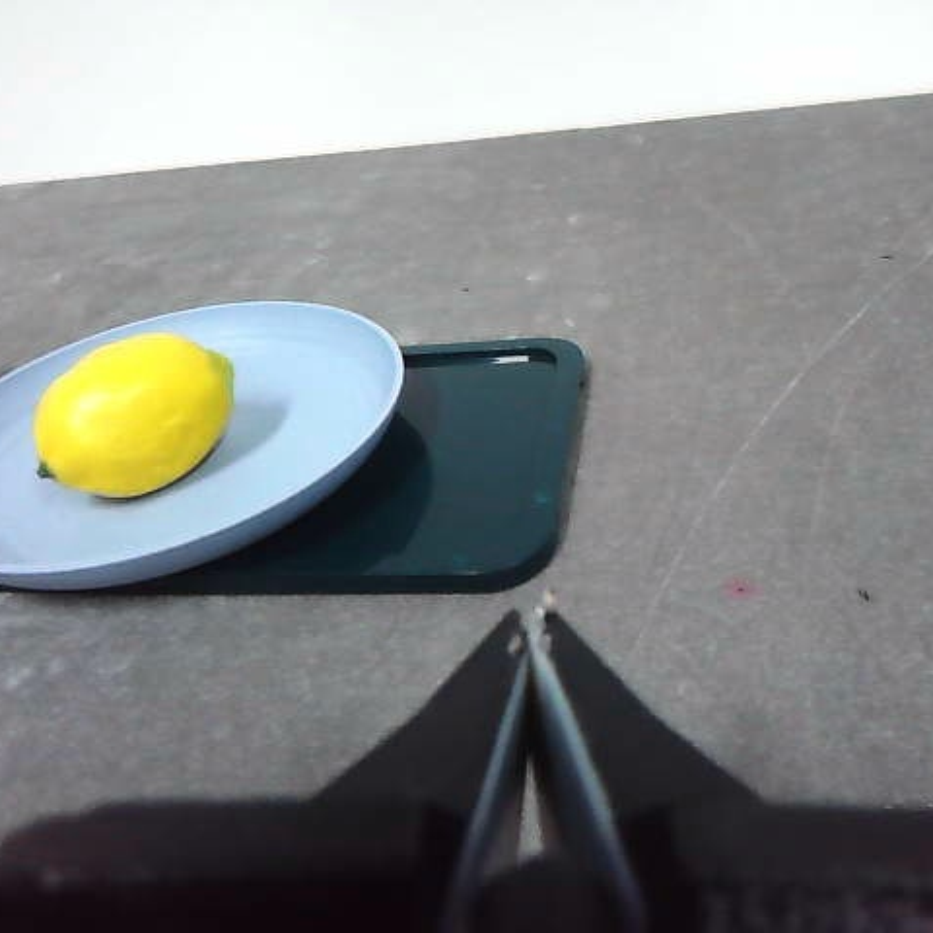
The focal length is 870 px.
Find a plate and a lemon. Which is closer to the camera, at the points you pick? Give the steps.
Plate: at (317, 370), depth ≈ 40.8 cm
Lemon: at (137, 413), depth ≈ 32.8 cm
Compare the depths: 32.8 < 40.8
Closer: lemon
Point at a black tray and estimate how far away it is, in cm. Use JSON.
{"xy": [457, 504], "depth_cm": 33.2}
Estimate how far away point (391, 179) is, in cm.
67.3
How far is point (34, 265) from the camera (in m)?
0.62
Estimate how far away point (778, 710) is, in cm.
24.6
